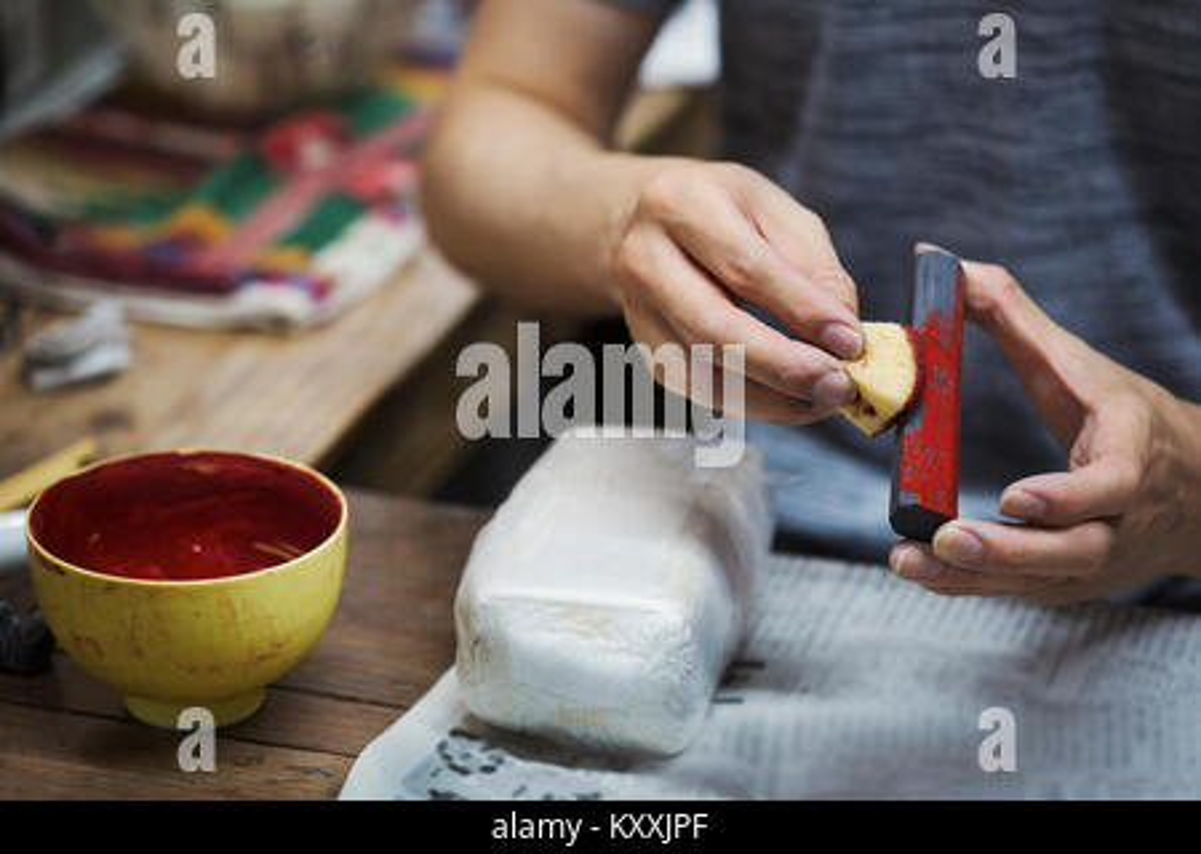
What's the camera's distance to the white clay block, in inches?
Roughly 35.2 in from the viewpoint.
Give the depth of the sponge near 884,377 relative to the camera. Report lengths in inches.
Estimated at 34.8 in.
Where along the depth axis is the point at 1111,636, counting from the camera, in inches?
The point at 1111,636 sits about 38.8 in away.
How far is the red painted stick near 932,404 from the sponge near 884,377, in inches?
Just about 0.9 in.
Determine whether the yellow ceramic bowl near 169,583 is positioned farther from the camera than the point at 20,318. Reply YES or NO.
NO.
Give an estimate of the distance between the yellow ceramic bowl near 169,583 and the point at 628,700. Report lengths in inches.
~7.4 in
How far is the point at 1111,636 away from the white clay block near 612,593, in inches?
Close to 9.6 in.
